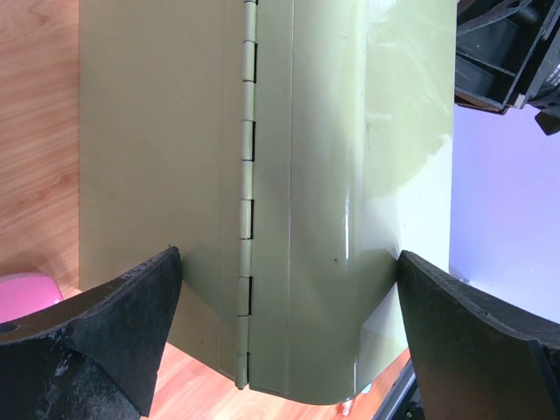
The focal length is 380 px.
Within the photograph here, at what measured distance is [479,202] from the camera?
0.66 m

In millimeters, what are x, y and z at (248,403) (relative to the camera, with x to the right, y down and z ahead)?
(-30, 182, 352)

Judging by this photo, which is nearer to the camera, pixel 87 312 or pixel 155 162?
pixel 87 312

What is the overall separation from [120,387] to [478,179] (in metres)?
0.68

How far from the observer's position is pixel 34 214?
230 mm

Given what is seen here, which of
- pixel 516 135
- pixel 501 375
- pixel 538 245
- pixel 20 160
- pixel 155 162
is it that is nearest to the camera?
pixel 501 375

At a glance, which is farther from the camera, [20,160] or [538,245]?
[538,245]

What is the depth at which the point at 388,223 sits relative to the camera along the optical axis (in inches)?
5.41

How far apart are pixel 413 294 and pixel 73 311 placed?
100 mm

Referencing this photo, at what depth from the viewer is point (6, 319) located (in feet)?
0.67

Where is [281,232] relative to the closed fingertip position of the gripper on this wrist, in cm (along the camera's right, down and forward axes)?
(-0.3, -1.2, -2.9)

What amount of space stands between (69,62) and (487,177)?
0.62m

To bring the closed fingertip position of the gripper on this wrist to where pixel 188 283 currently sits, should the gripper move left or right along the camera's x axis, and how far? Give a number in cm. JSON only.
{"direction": "left", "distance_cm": 3.9}

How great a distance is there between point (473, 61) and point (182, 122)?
210 mm

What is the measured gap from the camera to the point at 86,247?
0.775 ft

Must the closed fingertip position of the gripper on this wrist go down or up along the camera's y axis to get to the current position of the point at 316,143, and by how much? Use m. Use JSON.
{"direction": "up", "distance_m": 0.039}

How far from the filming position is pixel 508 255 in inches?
26.60

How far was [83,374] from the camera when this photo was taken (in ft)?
0.26

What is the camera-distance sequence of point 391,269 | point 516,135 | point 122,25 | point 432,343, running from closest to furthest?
1. point 432,343
2. point 391,269
3. point 122,25
4. point 516,135

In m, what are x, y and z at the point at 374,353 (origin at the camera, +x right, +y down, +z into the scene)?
(0.033, 0.051, 0.132)

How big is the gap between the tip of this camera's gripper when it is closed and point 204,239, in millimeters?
33

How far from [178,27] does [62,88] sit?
4.87 inches

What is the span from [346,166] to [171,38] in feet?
0.32

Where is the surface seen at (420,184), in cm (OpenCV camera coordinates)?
(6.1, -1.1, 16.2)

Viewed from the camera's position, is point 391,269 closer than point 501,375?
No

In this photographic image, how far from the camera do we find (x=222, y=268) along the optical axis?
0.13m

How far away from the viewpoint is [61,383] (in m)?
0.07
